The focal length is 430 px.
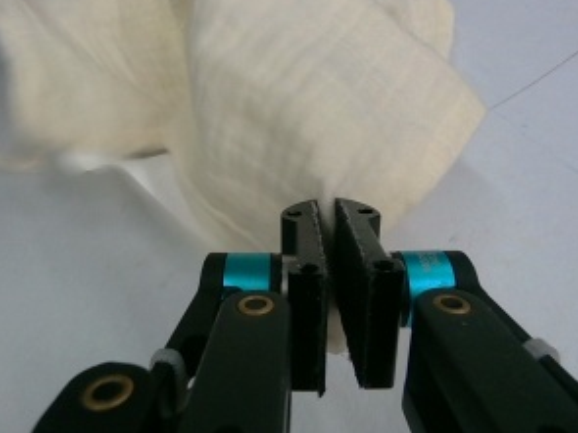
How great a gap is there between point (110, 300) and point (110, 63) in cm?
9.9

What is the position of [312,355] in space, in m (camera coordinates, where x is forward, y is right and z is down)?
(0.079, 0.004, 0.026)

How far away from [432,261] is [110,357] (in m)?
0.13

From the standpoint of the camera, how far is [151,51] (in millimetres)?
178

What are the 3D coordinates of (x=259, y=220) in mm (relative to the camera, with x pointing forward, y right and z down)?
(156, -11, 1)

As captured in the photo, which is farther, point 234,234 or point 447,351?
point 234,234

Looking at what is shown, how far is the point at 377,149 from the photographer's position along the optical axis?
0.451 ft

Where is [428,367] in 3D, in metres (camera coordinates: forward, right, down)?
(0.066, 0.022, 0.024)

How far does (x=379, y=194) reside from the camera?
0.458ft

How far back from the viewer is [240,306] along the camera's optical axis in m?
0.07

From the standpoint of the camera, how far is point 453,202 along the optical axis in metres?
0.19

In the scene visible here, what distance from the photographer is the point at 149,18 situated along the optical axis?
0.18 metres

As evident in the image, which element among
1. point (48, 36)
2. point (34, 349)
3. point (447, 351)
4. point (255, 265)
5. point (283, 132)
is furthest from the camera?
point (48, 36)

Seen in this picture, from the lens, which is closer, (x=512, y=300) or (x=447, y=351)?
(x=447, y=351)

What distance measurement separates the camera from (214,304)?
0.08 m

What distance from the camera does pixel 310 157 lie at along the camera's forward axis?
132 millimetres

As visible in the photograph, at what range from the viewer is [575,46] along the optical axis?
0.793 ft

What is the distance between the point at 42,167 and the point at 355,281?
0.609ft

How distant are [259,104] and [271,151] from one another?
0.02 metres

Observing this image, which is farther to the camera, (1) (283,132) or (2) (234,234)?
(2) (234,234)

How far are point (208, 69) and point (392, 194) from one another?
0.260ft

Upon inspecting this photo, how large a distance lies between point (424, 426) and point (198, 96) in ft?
0.43

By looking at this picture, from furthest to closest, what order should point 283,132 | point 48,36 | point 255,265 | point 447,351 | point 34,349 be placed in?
1. point 48,36
2. point 34,349
3. point 283,132
4. point 255,265
5. point 447,351
